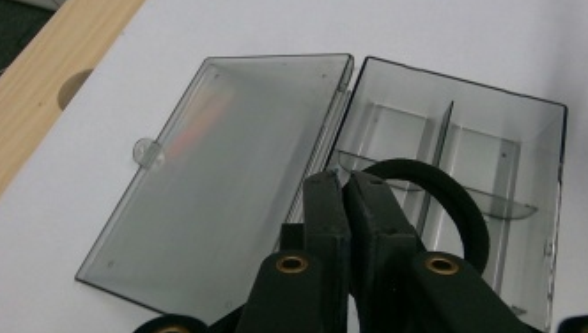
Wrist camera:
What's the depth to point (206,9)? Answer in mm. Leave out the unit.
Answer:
336
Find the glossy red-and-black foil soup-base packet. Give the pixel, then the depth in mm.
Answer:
No glossy red-and-black foil soup-base packet in view
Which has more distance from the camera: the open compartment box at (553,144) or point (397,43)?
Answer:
point (397,43)
